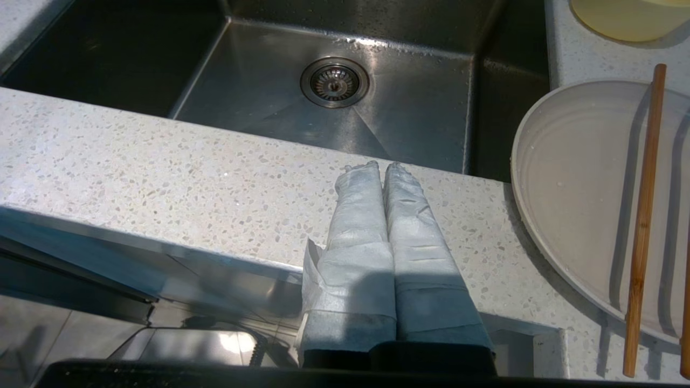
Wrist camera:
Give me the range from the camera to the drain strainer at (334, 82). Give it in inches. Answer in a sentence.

The drain strainer at (334, 82) lies at roughly 23.1 inches from the camera.

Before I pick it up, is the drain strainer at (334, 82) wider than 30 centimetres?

no

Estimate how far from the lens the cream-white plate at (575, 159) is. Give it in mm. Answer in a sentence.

In this image, the depth of the cream-white plate at (575, 159) is roughly 262 millimetres.

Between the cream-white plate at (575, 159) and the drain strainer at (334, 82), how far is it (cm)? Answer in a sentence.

The drain strainer at (334, 82) and the cream-white plate at (575, 159) are 41.1 centimetres apart.

